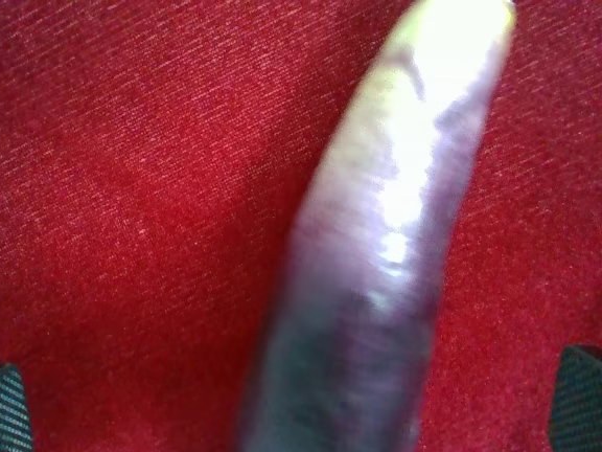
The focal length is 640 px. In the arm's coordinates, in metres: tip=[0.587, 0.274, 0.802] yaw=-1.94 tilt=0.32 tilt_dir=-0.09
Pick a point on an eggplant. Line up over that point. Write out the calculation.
Eggplant: at (393, 241)
Going straight down, the gripper lands at: (299, 346)
Gap right in the image: about 0.023 m
Gap up in the image: about 0.026 m
Image right, in the arm's axes = (cos(yaw), sin(yaw)) = (cos(-1.94), sin(-1.94)) = (-0.361, -0.933)
Image up, in the arm's axes = (-sin(yaw), cos(yaw)) = (0.933, -0.361)
Move = gap right * image right + gap up * image up = 0.023 * (-0.361, -0.933) + 0.026 * (0.933, -0.361) = (0.016, -0.031) m
Goal = tip + move = (0.587, 0.274) + (0.016, -0.031) = (0.603, 0.243) m
Distance to move = sqrt(0.016^2 + (-0.031)^2) = 0.035 m
Lined up before the move (within 0.02 m)? 0.035 >= 0.02, so no
